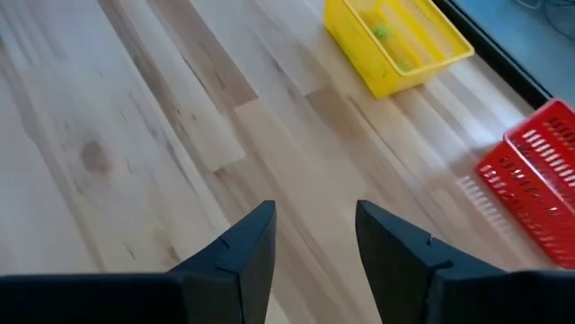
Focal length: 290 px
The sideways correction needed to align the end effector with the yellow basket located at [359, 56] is 6.1 cm right.
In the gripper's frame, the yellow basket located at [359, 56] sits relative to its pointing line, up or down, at 5.2 cm up.
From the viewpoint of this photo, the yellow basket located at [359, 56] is 32.0 cm away.
